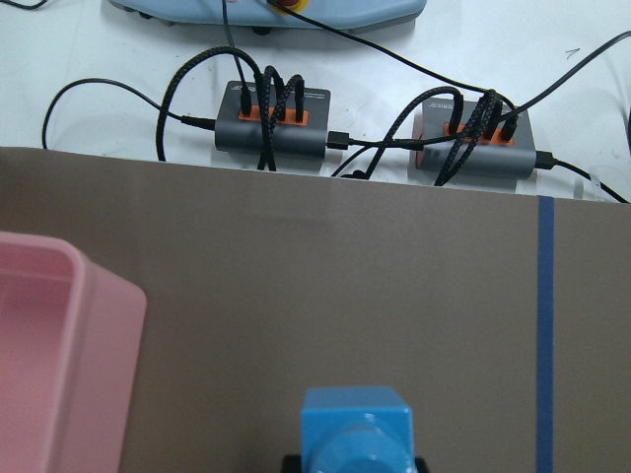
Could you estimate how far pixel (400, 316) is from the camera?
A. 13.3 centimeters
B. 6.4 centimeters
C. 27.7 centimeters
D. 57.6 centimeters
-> C. 27.7 centimeters
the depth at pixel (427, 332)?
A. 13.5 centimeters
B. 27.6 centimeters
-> B. 27.6 centimeters
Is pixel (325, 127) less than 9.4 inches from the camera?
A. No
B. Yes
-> A. No
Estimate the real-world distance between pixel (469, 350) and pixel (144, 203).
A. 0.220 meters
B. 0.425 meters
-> A. 0.220 meters
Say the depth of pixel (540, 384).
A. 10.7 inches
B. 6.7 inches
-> A. 10.7 inches
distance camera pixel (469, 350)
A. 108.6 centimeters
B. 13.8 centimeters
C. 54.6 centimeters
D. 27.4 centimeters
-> D. 27.4 centimeters
